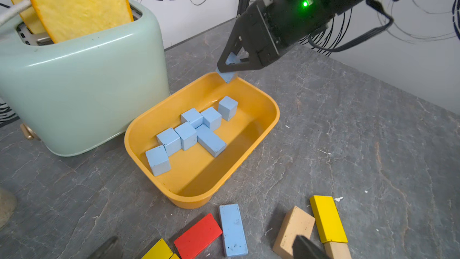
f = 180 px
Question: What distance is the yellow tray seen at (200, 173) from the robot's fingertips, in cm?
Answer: Estimated at 21.3 cm.

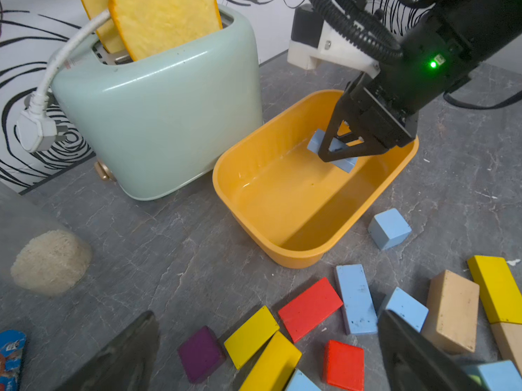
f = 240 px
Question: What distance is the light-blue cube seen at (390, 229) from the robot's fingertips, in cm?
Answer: Estimated at 21.4 cm.

